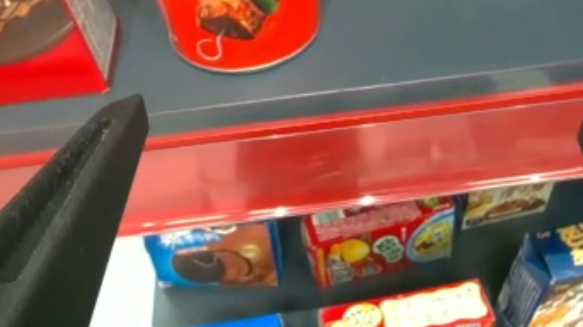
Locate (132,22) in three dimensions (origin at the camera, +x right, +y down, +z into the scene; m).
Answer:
(-0.070, -0.062, 0.246)

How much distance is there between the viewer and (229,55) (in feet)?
0.703

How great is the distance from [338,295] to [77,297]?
49.4 centimetres

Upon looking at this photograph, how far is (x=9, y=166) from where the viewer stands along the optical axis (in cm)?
21.0

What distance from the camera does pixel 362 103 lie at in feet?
0.684

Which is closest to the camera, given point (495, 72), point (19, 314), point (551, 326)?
point (19, 314)

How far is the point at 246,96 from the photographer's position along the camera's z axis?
8.28 inches

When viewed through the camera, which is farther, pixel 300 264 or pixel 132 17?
pixel 300 264

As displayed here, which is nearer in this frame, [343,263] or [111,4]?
[111,4]

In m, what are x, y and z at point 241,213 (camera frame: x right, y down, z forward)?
(-0.019, 0.020, 0.220)

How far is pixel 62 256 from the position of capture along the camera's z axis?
3.49 inches

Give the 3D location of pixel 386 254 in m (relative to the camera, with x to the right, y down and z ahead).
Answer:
(0.095, 0.091, 0.552)

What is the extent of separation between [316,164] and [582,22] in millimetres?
125

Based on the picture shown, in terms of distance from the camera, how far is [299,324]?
0.548 metres

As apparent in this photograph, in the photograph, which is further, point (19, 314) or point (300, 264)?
point (300, 264)

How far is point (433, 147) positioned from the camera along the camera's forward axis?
0.209m

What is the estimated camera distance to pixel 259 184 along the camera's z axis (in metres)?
0.214

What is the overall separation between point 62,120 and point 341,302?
40.9 cm

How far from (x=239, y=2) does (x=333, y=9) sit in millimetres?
55

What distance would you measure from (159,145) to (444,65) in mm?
112

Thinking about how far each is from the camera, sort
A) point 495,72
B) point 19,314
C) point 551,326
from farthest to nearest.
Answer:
point 551,326 → point 495,72 → point 19,314

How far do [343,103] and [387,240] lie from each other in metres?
0.351

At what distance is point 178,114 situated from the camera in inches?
8.20
